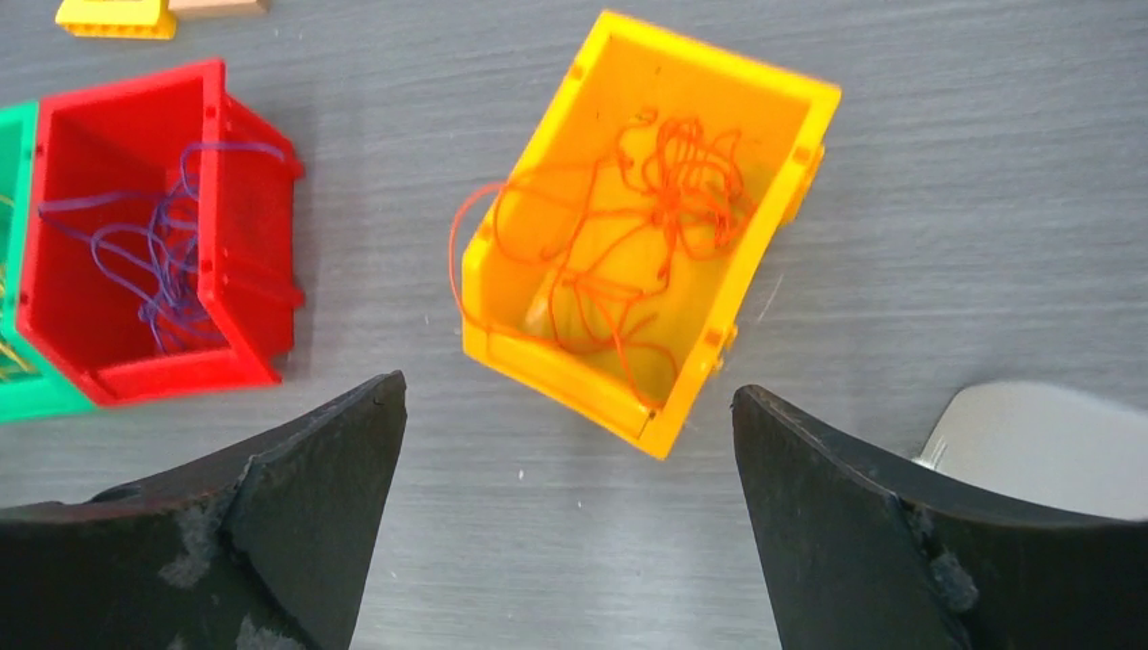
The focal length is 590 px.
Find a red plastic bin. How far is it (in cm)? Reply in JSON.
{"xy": [117, 132], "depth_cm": 35.8}
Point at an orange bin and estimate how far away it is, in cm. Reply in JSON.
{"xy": [651, 77], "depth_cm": 29.5}
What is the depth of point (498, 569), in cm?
31.6
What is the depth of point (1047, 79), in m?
0.31
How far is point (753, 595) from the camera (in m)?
0.29
